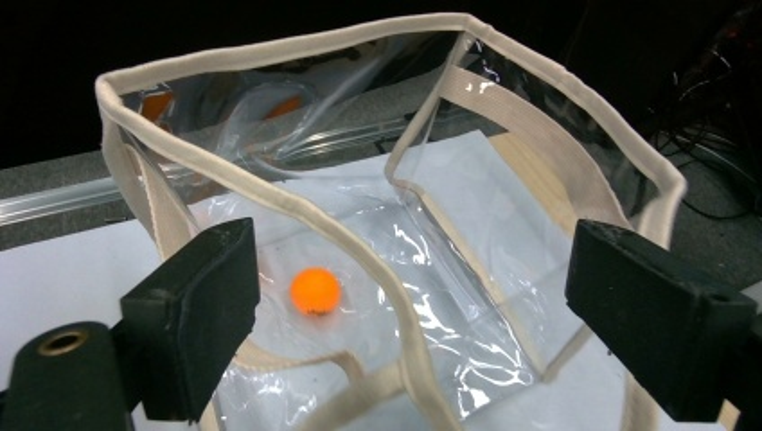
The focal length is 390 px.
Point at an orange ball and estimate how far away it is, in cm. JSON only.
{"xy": [315, 286], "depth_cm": 30.5}
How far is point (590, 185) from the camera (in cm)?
22.7
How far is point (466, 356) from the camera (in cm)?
31.4
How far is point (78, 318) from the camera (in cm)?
30.1
